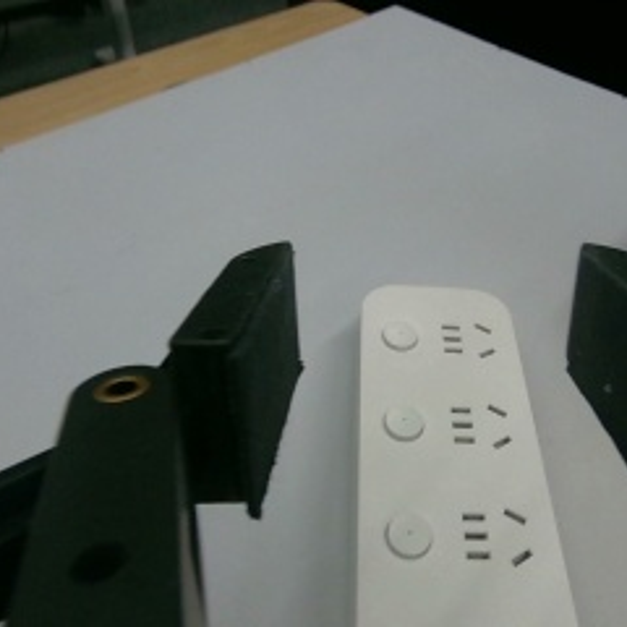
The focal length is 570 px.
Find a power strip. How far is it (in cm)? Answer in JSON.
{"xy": [461, 568], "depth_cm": 17.9}
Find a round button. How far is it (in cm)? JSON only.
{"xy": [406, 529], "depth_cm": 18.4}
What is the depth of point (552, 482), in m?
0.235
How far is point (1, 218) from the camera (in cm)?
31.2
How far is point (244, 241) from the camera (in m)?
0.317
